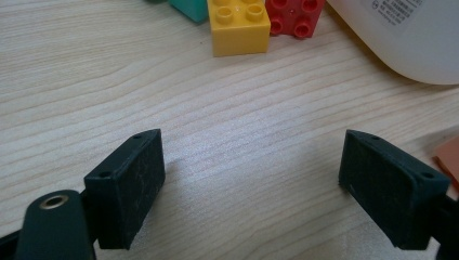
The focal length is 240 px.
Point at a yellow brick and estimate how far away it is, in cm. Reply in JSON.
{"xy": [238, 16], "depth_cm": 12.5}
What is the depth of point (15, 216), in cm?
9.4
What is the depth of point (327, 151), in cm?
10.9
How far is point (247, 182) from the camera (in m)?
0.101
